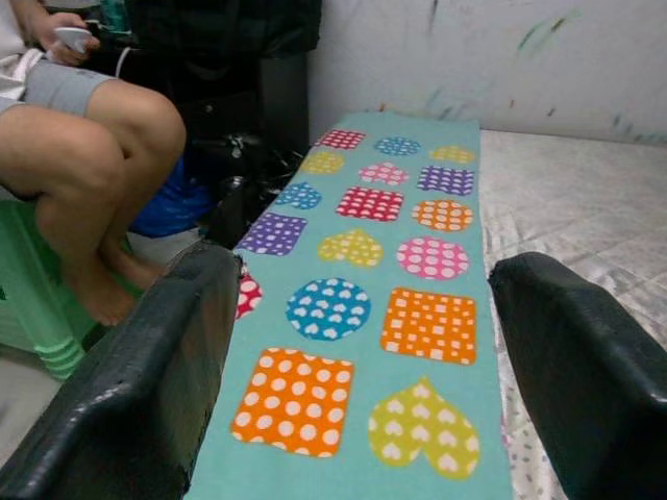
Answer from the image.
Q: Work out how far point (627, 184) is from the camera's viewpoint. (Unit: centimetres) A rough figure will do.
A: 104 cm.
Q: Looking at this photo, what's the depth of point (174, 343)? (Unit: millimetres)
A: 63 mm.
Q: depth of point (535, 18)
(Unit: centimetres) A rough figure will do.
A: 121 cm.
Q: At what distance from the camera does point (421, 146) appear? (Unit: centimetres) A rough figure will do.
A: 121 cm.
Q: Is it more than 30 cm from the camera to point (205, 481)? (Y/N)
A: Y.
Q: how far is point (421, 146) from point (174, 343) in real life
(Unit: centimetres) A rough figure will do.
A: 122 cm.
